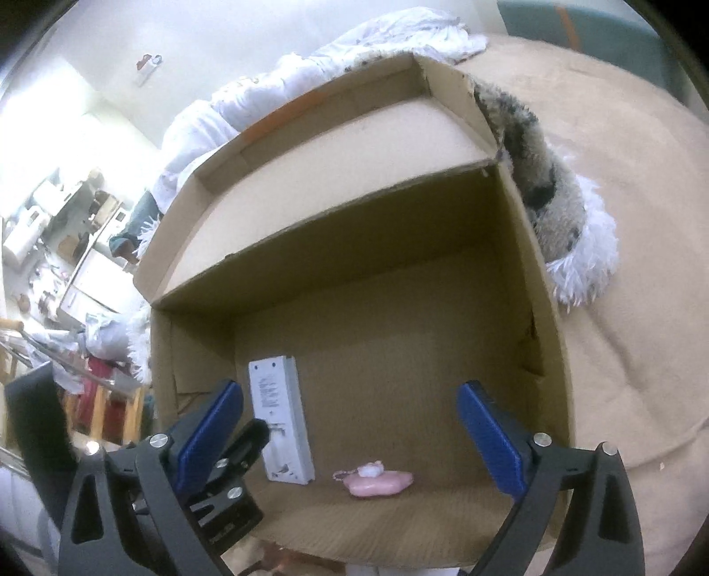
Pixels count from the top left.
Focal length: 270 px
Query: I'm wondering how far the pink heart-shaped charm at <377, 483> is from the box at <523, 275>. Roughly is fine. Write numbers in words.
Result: one hundred sixty-eight millimetres
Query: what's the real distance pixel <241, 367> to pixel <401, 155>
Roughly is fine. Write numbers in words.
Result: two hundred fifty-two millimetres
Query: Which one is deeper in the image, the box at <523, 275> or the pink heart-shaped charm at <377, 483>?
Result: the pink heart-shaped charm
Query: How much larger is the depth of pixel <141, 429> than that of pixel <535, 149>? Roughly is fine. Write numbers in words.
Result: eight hundred ninety-eight millimetres
